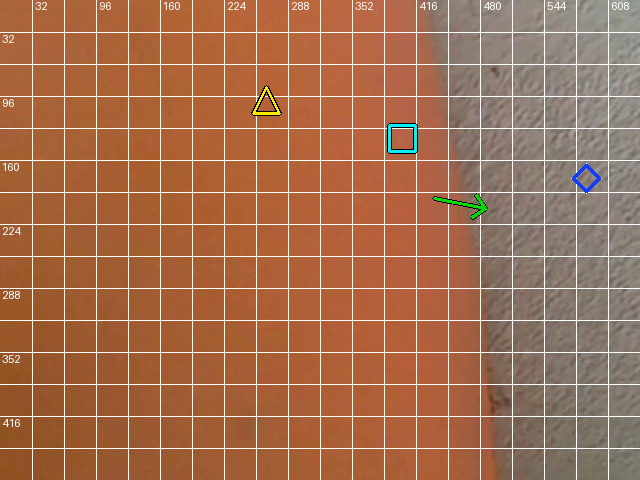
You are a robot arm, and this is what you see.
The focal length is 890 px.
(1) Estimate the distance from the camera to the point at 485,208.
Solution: 4 inches
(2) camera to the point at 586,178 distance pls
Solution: 3 inches
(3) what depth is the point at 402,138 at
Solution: 3 inches
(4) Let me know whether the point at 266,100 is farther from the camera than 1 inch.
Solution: yes
